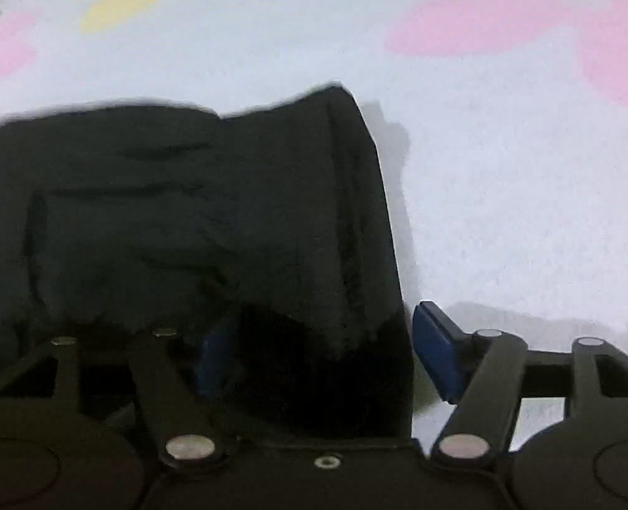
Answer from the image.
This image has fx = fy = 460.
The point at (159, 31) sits 12 in from the camera.
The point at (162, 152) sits 8 in from the camera.
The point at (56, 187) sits 8 in from the camera.
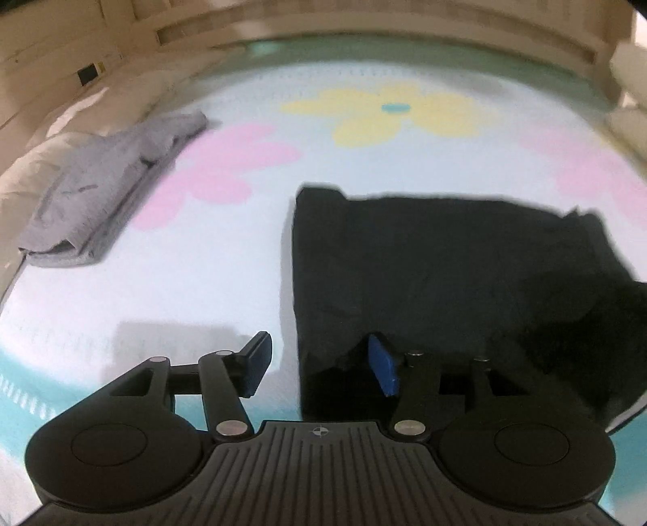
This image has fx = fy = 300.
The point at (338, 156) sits 15 in from the camera.
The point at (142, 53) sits 25 in from the camera.
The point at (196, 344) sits 8 in from the camera.
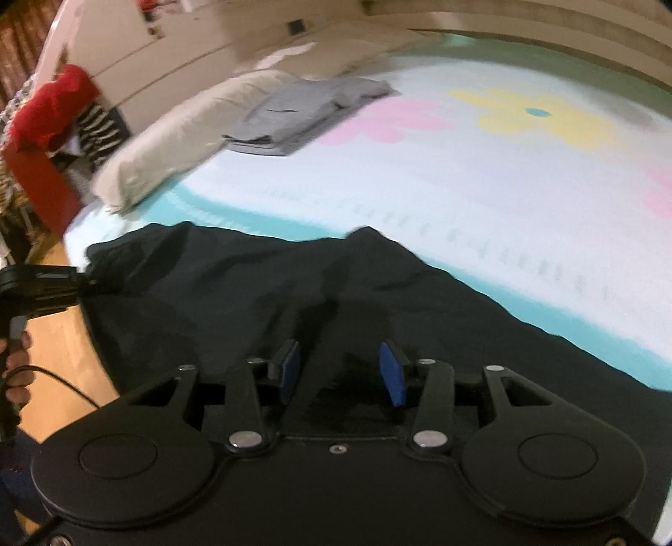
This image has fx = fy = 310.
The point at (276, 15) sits 33 in from the camera.
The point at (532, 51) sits 28 in from the camera.
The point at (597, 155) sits 14 in from the camera.
